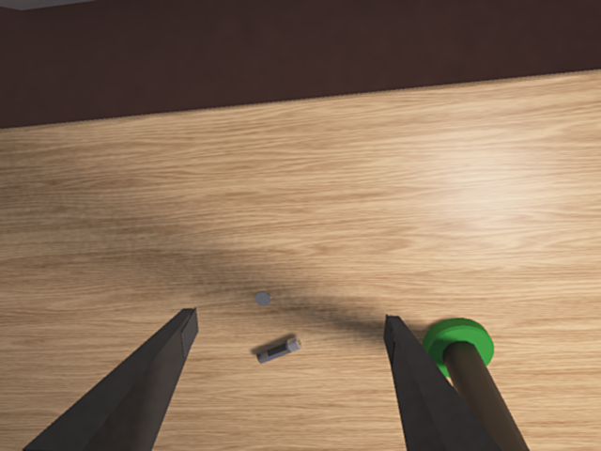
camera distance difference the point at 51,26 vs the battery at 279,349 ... 526 millimetres.
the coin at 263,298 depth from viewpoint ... 499 millimetres.
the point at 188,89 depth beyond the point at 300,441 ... 475 millimetres.
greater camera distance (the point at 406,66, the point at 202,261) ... The point at 406,66.
